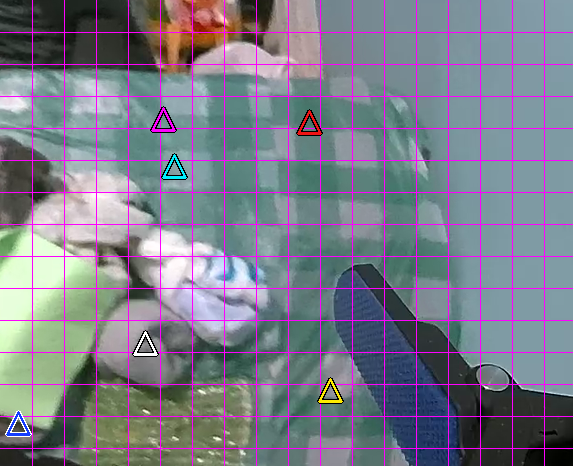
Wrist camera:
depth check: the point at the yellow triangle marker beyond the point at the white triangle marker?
yes
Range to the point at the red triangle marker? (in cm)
~40.3 centimeters
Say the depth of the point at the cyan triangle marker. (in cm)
~36.3 centimeters
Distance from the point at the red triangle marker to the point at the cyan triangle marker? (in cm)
~11.7 centimeters
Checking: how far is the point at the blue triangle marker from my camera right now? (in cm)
~26.6 centimeters
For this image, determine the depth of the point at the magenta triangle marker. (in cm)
~37.2 centimeters
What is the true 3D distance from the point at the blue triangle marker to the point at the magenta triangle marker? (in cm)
~24.4 centimeters
